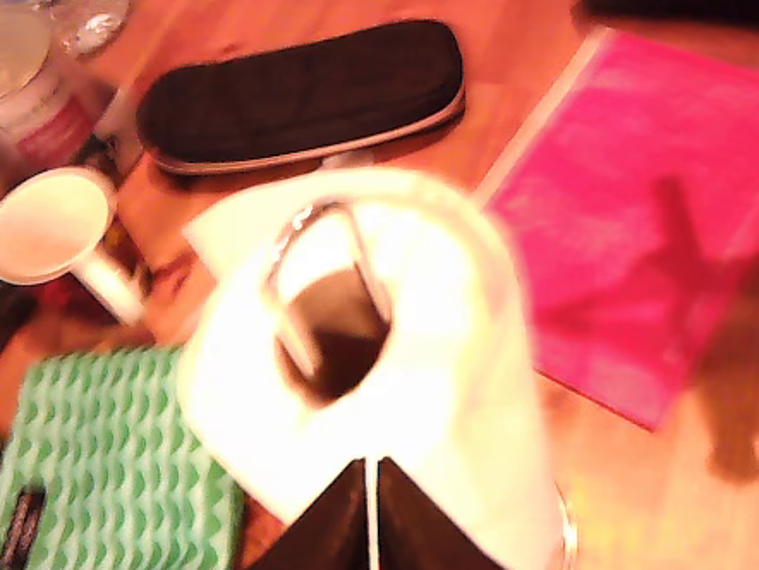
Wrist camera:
<question>What's the real length of the black case at x=376, y=84, longest dimension?
1. 376 mm 2. 232 mm</question>
<answer>2. 232 mm</answer>
<question>distance camera the pink folder
1. 495 mm 2. 983 mm 3. 250 mm 4. 126 mm</question>
<answer>1. 495 mm</answer>
<question>Measure the width of the pink folder from the image.
1. 92 mm 2. 170 mm</question>
<answer>2. 170 mm</answer>
<question>When you look at this photo, can you tell me which of the two, the green pouch or the black case at x=376, y=84, is positioned farther away from the camera that took it?
1. the black case 2. the green pouch</question>
<answer>1. the black case</answer>
